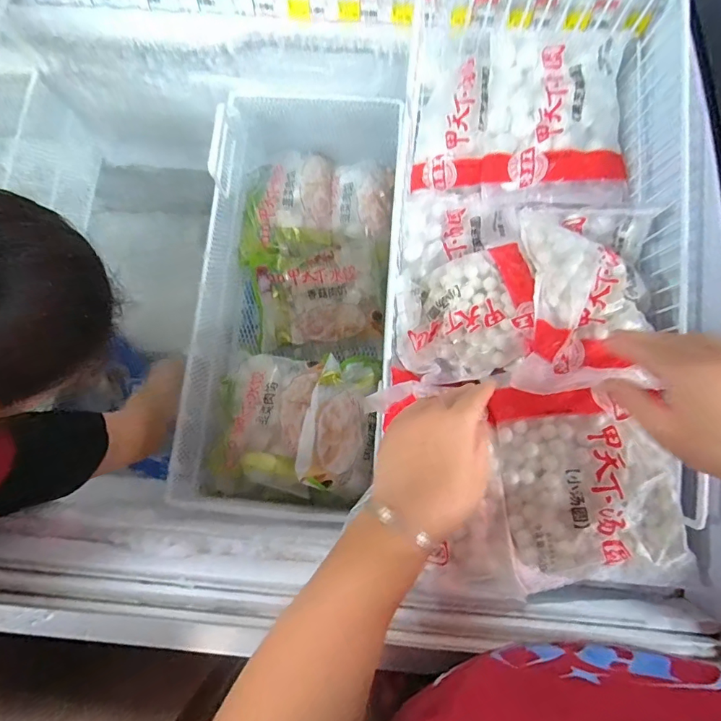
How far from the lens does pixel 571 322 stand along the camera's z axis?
430 millimetres

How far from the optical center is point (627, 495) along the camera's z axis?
401 mm

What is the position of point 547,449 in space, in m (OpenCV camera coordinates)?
(0.176, 0.084, 0.417)

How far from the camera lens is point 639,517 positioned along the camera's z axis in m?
0.401

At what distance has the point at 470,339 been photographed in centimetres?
46.4

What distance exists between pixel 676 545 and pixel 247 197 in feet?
2.551

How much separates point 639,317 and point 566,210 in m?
0.174

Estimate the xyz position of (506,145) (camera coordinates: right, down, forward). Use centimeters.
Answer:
(18.6, -27.3, 56.3)

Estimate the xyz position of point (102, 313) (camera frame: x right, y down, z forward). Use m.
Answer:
(-0.228, -0.041, 0.393)

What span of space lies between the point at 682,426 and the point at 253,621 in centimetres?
38.3

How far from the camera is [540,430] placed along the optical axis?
1.392ft

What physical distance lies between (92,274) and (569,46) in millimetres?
621

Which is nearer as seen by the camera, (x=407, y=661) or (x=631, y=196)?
(x=407, y=661)

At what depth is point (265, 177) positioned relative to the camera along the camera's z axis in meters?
0.805

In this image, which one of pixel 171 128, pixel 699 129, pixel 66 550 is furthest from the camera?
pixel 171 128

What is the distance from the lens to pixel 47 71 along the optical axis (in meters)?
0.709

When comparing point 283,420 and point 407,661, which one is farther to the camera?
point 283,420

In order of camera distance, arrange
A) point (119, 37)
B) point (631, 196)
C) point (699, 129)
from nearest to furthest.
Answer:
1. point (699, 129)
2. point (631, 196)
3. point (119, 37)

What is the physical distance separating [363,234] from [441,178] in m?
0.214

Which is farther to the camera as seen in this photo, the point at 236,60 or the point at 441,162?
the point at 236,60

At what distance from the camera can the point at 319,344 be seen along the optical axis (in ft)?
2.554

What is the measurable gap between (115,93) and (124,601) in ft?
2.564

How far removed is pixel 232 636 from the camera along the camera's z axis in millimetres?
386
